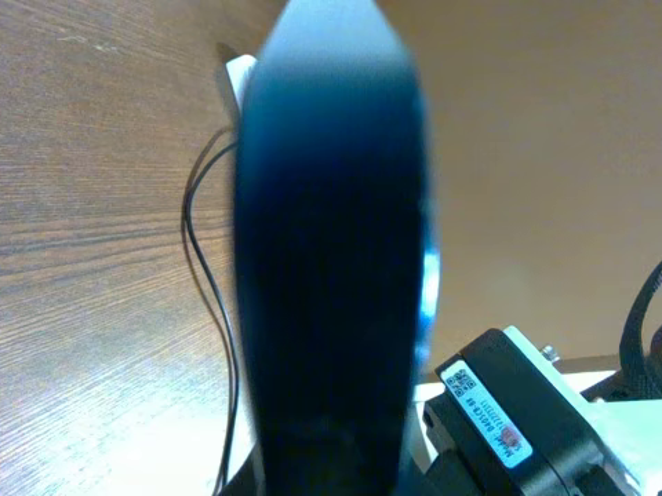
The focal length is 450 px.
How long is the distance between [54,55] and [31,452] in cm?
25.4

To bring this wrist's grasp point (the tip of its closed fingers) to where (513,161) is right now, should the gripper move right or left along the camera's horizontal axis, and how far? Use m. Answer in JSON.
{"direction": "right", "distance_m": 0.318}

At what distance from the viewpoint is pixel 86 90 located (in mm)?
326

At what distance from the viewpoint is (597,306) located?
2.498 feet

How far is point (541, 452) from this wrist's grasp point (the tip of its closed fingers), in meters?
0.061

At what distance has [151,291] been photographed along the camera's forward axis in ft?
1.112

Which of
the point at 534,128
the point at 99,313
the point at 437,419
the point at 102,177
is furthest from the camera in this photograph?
the point at 534,128

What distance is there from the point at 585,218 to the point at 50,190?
75.7cm

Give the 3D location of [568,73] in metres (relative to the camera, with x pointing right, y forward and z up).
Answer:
(0.390, 0.727, 0.286)

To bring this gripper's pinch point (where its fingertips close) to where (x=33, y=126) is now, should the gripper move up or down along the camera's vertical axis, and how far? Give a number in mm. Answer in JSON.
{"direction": "up", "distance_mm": 111}

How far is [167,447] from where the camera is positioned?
319 millimetres

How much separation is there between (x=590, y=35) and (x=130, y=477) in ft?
2.775

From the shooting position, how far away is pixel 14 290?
0.247m

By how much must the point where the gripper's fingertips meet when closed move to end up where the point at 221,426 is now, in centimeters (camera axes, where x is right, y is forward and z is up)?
(-9.2, 28.1, -11.6)

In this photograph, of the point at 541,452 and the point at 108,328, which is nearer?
the point at 541,452

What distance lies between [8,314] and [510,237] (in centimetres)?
74.3

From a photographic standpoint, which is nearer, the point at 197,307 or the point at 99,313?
the point at 99,313

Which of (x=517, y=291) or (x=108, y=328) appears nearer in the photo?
(x=108, y=328)

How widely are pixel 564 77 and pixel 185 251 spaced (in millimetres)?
678

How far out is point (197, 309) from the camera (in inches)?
15.04

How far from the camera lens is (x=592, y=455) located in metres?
0.109

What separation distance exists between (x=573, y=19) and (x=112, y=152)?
735mm

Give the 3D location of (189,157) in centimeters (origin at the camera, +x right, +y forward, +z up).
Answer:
(-13.3, 42.1, 8.5)

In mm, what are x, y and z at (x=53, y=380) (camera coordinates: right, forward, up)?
(-159, 255, -76)

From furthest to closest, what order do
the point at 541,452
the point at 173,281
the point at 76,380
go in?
the point at 173,281
the point at 76,380
the point at 541,452

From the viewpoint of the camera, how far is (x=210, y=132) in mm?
463

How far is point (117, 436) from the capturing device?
28.4 cm
